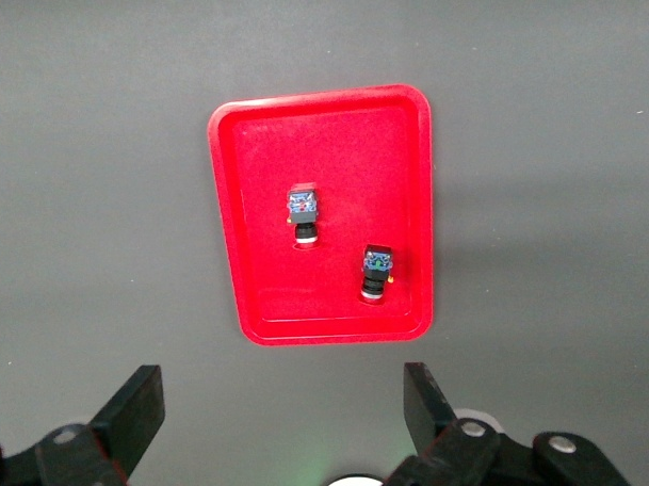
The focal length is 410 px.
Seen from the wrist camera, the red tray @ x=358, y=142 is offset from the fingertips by 69 millimetres right.
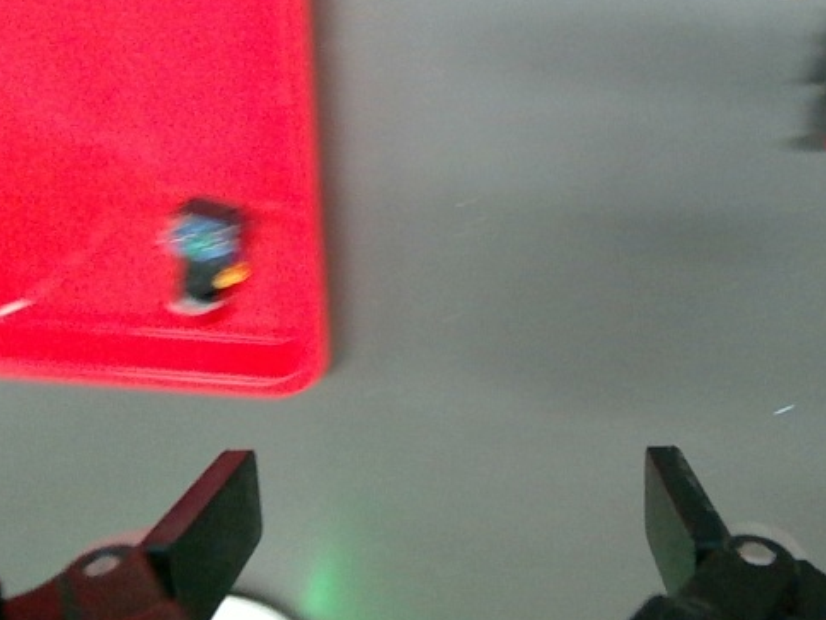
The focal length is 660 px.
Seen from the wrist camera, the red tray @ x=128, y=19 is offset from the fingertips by 186 millimetres left.
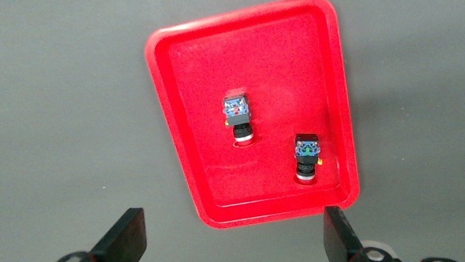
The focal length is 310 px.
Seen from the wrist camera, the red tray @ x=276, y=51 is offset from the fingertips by 41 millimetres right.
